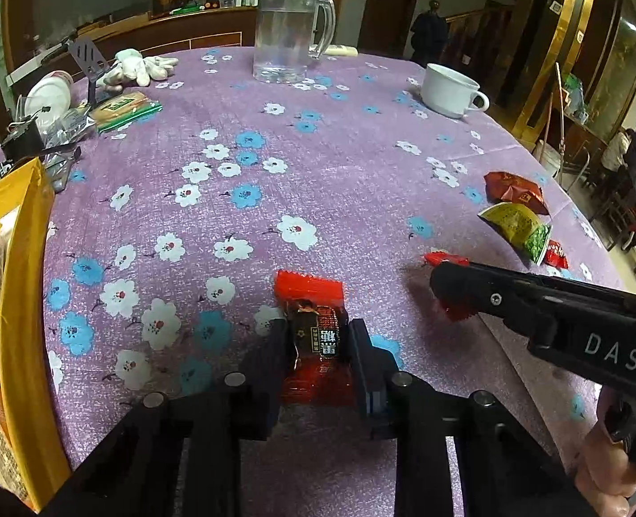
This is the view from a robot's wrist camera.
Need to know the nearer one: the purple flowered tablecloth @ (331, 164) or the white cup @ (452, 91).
purple flowered tablecloth
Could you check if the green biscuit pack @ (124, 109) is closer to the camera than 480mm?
yes
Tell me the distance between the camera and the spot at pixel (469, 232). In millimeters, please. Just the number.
191
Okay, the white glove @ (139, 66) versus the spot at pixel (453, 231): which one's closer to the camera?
spot at pixel (453, 231)
